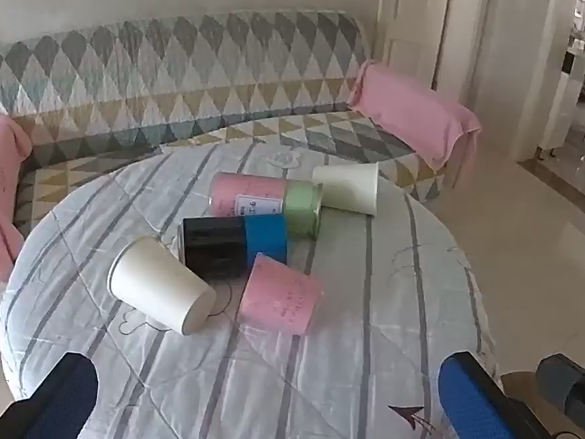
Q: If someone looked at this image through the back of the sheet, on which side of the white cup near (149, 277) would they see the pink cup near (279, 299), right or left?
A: left
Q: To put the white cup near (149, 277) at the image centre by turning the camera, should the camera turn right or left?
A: left
